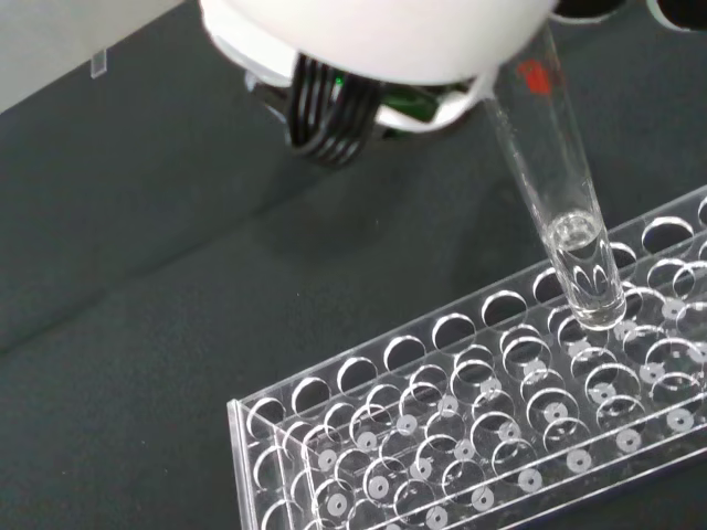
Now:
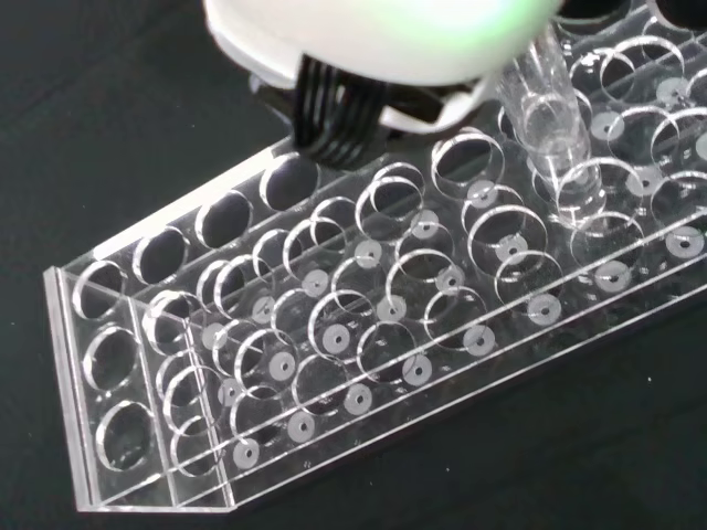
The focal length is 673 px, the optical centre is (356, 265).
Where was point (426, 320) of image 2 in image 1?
[491, 461]
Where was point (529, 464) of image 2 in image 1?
out of view
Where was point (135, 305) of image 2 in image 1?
[277, 431]
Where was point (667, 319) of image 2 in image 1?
[666, 476]
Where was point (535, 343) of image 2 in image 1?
[570, 486]
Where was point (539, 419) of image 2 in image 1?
out of view
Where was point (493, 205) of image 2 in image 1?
[542, 381]
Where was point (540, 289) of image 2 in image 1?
[575, 446]
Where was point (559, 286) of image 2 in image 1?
[589, 445]
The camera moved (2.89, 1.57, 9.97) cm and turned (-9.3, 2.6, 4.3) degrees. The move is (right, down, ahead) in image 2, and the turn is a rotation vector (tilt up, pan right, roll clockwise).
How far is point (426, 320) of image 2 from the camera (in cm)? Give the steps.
In image 1: (491, 461)
Lens distortion: small
With the camera's turn undone = (491, 461) rotated by (9.3, -2.6, -4.3) degrees = (465, 337)
Parallax in x = 465 - 426 = 39 px
Pixels from centre = 465 - 356 = 109 px
Depth = (focal length · move right - pixels from centre · move ahead) / parallax = (673 · 2.89 - 109 · 9.97) / 39 = (1944.97 - 1086.73) / 39 = 858.24 / 39 = 22.0 cm
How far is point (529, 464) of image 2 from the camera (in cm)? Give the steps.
In image 1: out of view, so can't triangulate
Depth by eye ≈ 20.9 cm
